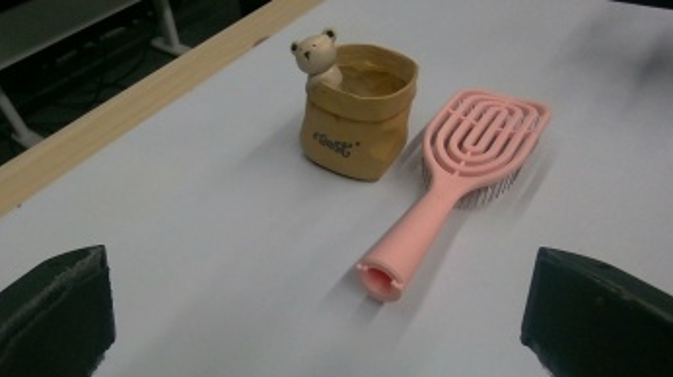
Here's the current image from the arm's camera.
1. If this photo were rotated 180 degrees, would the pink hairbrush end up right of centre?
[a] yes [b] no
[b]
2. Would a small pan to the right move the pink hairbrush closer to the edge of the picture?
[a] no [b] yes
[a]
